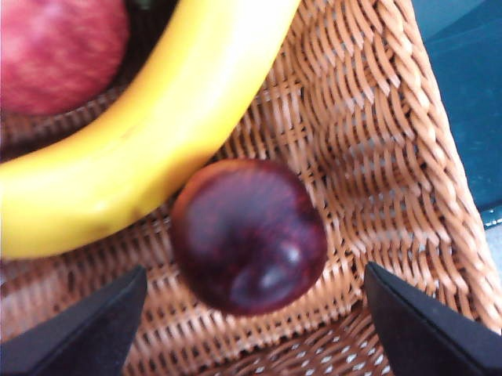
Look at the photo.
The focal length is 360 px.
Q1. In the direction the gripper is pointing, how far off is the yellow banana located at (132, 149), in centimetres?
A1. ~2.3 centimetres

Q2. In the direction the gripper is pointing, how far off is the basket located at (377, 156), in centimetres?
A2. ~3.8 centimetres

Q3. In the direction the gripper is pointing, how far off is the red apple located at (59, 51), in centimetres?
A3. ~1.8 centimetres

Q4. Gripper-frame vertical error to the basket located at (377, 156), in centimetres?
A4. 3.2 centimetres up

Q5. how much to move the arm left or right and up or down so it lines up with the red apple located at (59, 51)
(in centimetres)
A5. 6.4 centimetres to the left, 7.2 centimetres up

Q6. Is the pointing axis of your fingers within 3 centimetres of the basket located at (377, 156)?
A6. no

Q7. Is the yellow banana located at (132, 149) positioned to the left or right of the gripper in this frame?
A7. left

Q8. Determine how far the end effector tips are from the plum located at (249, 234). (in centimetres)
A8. ~1.8 centimetres

